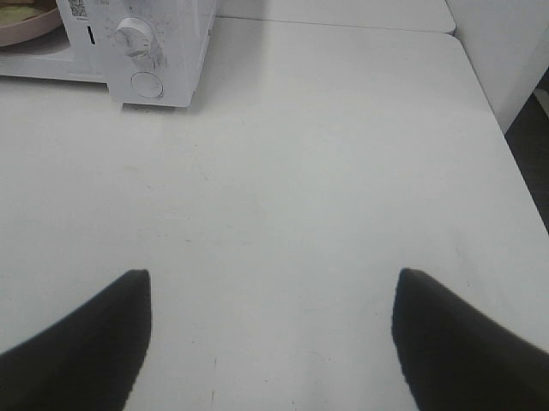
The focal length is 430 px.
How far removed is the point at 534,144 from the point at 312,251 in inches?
60.39

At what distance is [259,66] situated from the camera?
0.608 meters

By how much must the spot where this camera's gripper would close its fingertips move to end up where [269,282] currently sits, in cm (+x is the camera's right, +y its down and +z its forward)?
(-0.4, 5.5, 27.3)

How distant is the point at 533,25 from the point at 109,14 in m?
0.468

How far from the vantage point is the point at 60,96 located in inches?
21.41

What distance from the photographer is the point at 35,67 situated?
524 millimetres

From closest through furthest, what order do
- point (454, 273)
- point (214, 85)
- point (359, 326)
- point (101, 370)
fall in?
point (101, 370) → point (359, 326) → point (454, 273) → point (214, 85)

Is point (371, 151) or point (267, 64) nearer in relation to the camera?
point (371, 151)

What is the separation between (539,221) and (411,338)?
429 mm

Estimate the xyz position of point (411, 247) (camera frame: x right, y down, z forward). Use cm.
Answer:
(13.6, 5.8, 42.7)

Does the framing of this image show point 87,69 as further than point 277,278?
Yes

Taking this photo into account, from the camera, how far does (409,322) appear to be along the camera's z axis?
110 millimetres

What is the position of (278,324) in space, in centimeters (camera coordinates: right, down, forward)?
(0.4, 11.6, 36.9)

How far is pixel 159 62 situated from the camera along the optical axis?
46.9 centimetres

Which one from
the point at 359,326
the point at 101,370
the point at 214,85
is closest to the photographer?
the point at 101,370

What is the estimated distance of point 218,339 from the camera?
0.359 m

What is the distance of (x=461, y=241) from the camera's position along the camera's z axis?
43.6 centimetres

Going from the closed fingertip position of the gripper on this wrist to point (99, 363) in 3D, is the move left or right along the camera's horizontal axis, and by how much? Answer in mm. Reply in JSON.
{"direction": "left", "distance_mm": 35}

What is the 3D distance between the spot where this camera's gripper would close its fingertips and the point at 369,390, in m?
0.264

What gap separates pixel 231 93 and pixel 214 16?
0.160 m

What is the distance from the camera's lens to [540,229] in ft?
1.484

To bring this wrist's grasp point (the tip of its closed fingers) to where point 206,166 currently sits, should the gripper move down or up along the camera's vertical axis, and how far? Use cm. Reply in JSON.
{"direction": "up", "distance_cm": 5.7}

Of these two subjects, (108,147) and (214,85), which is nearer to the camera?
(108,147)

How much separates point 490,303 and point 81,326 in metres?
0.395

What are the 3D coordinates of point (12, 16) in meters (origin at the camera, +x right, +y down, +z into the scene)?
(-0.313, -0.207, 0.517)

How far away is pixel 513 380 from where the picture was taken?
6.9cm

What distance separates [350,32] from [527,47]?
25.7 cm
